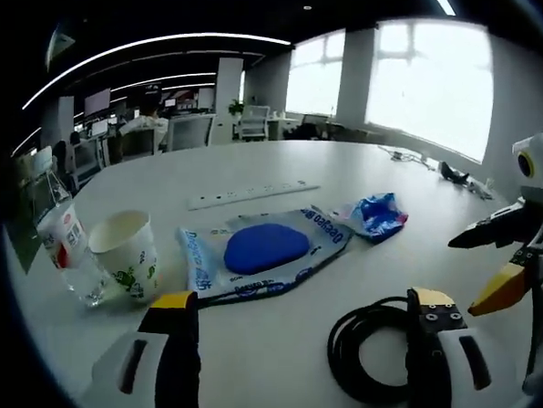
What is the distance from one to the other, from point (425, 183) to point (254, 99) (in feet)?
18.916

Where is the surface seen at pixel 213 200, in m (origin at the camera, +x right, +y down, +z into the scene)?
(-0.112, -0.008, 0.363)

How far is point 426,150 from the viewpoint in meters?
1.611

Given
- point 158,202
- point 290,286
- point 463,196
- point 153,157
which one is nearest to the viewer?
point 290,286

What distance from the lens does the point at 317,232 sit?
0.263 m

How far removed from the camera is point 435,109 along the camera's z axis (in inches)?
55.59

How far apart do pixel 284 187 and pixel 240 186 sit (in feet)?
0.326

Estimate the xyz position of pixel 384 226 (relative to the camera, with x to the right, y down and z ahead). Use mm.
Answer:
(181, 36, 274)

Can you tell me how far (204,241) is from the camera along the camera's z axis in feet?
0.764

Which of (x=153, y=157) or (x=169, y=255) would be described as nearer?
(x=169, y=255)

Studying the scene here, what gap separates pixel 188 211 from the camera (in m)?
0.326

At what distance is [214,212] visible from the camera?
1.073 ft

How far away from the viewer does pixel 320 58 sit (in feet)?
9.512

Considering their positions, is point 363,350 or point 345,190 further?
point 345,190

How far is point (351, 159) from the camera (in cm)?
72.5

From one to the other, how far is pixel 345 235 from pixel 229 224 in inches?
6.36

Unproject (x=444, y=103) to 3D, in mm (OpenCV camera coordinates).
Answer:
(1853, -1172, 1272)

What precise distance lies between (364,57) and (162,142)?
2.976m

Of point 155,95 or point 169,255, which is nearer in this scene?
point 169,255

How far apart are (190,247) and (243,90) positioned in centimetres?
662.3

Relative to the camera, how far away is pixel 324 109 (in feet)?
10.150

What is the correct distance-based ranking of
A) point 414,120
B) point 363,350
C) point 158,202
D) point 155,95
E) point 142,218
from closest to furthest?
point 363,350 < point 142,218 < point 158,202 < point 414,120 < point 155,95

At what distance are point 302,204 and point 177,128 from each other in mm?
1395
